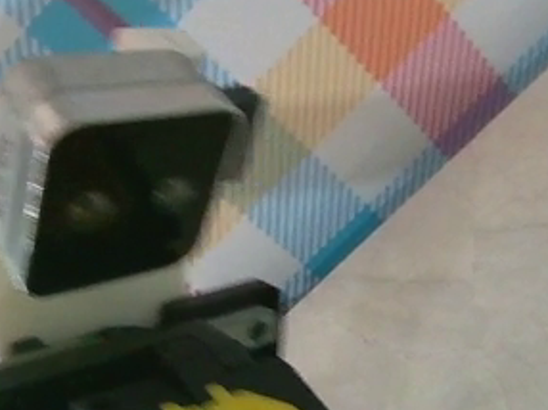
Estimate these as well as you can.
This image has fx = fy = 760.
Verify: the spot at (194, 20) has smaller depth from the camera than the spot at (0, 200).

no

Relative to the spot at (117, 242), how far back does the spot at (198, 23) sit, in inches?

18.7 in

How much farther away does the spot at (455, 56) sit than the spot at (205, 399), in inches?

21.6 in

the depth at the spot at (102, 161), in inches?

5.1 in

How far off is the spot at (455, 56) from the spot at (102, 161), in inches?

24.2 in

